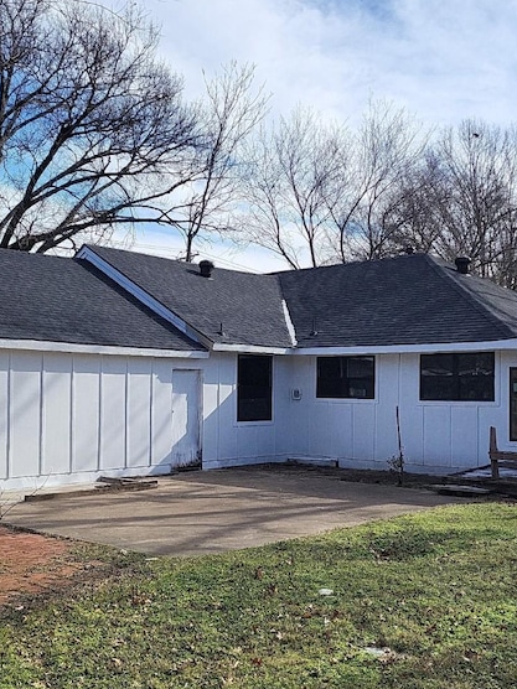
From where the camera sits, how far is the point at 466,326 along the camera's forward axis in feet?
51.2

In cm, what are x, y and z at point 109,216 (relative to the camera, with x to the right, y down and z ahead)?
(-540, -465, 2943)

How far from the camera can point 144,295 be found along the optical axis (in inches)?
684

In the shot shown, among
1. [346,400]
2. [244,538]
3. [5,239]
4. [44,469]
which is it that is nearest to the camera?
[244,538]

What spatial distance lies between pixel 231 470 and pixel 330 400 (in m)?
2.79

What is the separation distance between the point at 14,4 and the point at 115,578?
4814 mm

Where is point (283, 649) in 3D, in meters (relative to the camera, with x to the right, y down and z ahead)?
(0.17, 2.10, 5.45)

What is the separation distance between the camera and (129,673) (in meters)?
5.04

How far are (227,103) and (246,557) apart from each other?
26.1 metres

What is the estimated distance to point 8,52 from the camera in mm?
6180

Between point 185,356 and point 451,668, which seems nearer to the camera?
point 451,668

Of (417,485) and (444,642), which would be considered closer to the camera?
(444,642)

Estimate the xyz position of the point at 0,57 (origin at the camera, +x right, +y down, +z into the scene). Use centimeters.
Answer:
(-175, -195, 555)

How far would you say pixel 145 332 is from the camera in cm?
1567

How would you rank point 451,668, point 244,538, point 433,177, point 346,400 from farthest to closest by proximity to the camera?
point 433,177 → point 346,400 → point 244,538 → point 451,668

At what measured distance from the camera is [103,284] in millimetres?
17590

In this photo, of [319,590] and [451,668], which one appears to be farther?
[319,590]

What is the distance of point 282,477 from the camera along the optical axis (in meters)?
15.4

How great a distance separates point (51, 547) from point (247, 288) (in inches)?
503

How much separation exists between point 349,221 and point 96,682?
32427 millimetres

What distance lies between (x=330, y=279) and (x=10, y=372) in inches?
402

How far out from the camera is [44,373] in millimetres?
13488

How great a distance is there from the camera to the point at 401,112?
35.4m
